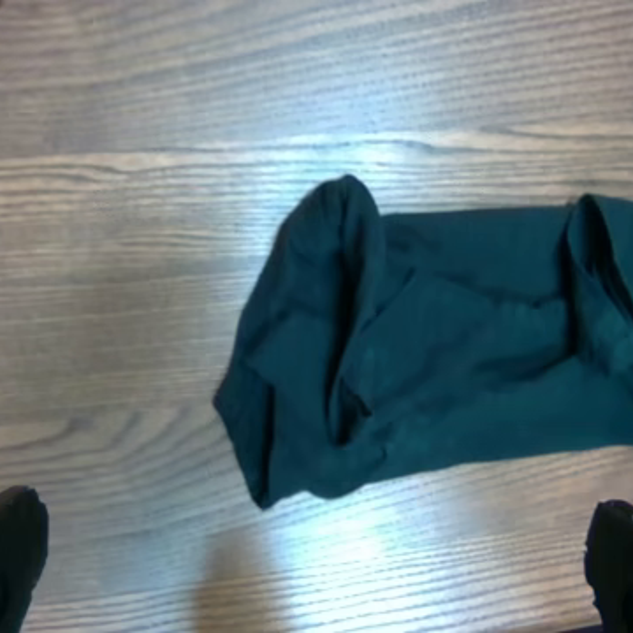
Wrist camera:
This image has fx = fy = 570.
Is the gripper more to the left than the garment @ <452, 334> is? (Y/N) Answer: Y.
what's the forward distance to the garment @ <452, 334> from the fingertips along the gripper's axis Answer: 10.5 inches.
